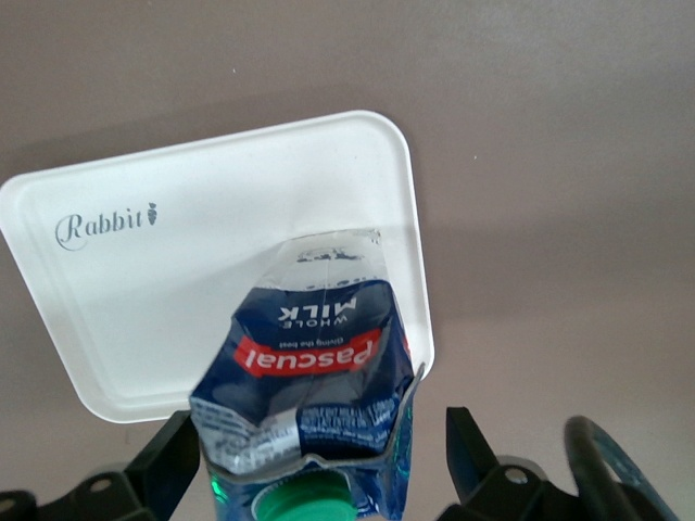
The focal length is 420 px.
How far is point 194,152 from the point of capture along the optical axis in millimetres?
292

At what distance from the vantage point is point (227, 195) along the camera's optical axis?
30.1 centimetres

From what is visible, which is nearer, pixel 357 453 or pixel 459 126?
pixel 357 453

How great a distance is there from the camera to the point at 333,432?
0.109 metres

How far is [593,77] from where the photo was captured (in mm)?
272

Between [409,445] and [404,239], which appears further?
[404,239]

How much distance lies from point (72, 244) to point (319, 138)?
0.207 metres

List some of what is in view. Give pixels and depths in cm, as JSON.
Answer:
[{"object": "milk", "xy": [310, 357], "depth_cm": 14.0}]

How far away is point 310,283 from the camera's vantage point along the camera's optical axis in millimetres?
199

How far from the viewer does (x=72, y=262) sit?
0.322 m

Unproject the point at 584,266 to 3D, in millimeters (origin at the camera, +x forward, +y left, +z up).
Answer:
(316, -177, -3)

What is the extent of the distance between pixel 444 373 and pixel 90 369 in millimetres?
298

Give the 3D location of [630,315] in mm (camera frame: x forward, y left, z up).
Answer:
(328, -220, -42)

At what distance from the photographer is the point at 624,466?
0.354m

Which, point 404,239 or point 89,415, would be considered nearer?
point 404,239

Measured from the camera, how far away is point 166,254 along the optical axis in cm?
31.7

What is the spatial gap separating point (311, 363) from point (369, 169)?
183mm

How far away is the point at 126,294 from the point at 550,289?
33.1 cm
